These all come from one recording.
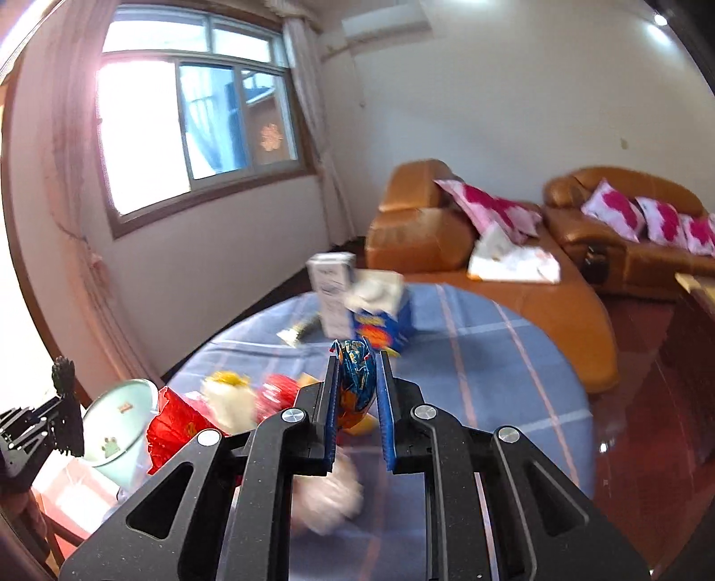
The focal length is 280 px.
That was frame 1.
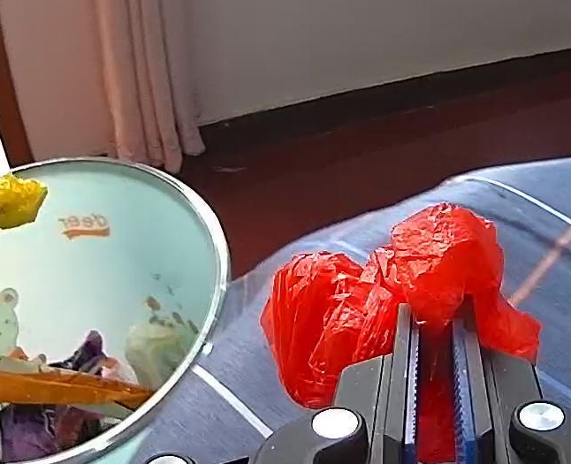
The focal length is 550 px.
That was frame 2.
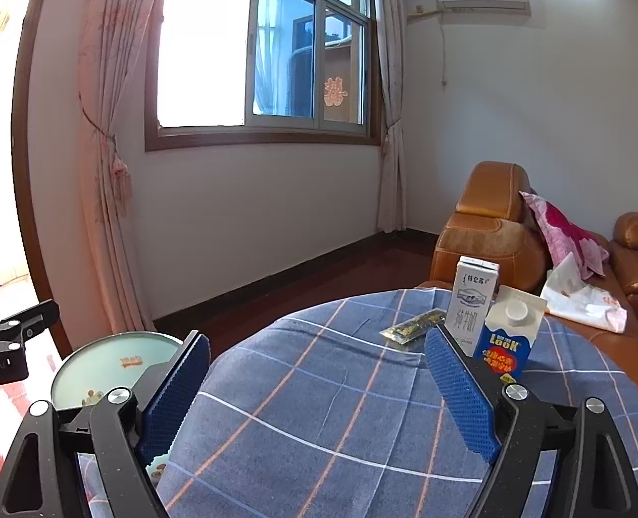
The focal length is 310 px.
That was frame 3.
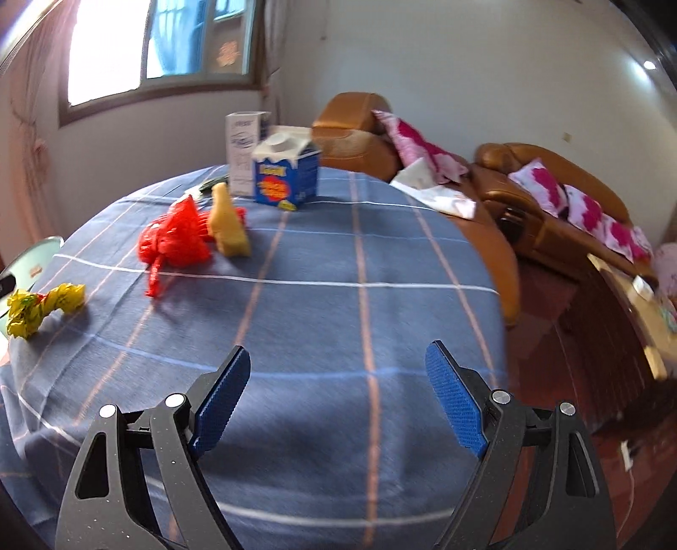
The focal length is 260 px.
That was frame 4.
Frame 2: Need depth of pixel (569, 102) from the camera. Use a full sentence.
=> From where the picture was taken, pixel (569, 102) is about 1.649 m away.
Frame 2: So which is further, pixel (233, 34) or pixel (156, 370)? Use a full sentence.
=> Comparing pixel (156, 370) and pixel (233, 34), the more distant object is pixel (233, 34).
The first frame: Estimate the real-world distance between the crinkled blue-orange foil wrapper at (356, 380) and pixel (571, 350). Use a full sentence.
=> A string stretched from the crinkled blue-orange foil wrapper at (356, 380) to pixel (571, 350) would measure 0.790 m.
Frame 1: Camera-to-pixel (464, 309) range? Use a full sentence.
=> The camera is separated from pixel (464, 309) by 0.437 m.
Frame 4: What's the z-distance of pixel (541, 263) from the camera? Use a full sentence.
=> Along the camera's viewing axis, pixel (541, 263) is 1.487 m out.
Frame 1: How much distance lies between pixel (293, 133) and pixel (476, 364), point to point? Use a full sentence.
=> The 3D distance between pixel (293, 133) and pixel (476, 364) comes to 2.497 m.
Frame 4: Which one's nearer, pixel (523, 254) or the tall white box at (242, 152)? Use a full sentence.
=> Of pixel (523, 254) and the tall white box at (242, 152), the camera is closer to the tall white box at (242, 152).
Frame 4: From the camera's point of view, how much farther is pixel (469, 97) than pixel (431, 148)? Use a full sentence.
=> Subtracting the depth of pixel (431, 148) from that of pixel (469, 97) gives 0.334 m.
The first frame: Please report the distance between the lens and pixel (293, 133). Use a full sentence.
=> Seen from the camera, pixel (293, 133) lies at a depth of 2.165 m.
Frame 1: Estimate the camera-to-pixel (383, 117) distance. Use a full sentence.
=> The depth of pixel (383, 117) is 2.225 m.
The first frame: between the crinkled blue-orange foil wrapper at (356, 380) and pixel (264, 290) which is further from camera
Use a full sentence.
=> Between pixel (264, 290) and the crinkled blue-orange foil wrapper at (356, 380), the one that lies farther from the camera is pixel (264, 290).
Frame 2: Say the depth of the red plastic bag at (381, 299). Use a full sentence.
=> The range from the camera to the red plastic bag at (381, 299) is 0.112 m.
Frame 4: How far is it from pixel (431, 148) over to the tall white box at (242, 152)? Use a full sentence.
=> The segment joining pixel (431, 148) and the tall white box at (242, 152) has a length of 1.452 m.
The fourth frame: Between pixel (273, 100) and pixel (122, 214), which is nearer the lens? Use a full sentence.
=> Between pixel (122, 214) and pixel (273, 100), the lens is nearest to pixel (122, 214).
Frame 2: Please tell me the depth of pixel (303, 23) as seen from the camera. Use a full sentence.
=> The estimated depth of pixel (303, 23) from the camera is 1.273 m.
